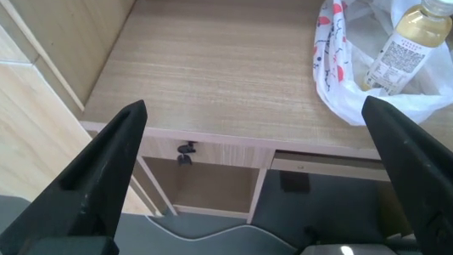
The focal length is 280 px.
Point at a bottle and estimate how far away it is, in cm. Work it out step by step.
Pixel: (424, 26)
Opposite edges: (395, 29), (429, 51)
Apparent size = √((429 - 395)² + (51 - 29)²) = 40 px
Real size ≈ 5.1 cm
Depth = focal length × real size / apparent size = 280 × 5.1 / 40 = 35.7 cm
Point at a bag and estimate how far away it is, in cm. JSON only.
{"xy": [367, 3], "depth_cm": 56.4}
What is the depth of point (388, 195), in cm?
97.9
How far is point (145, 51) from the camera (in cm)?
50.5
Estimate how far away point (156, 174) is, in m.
0.71
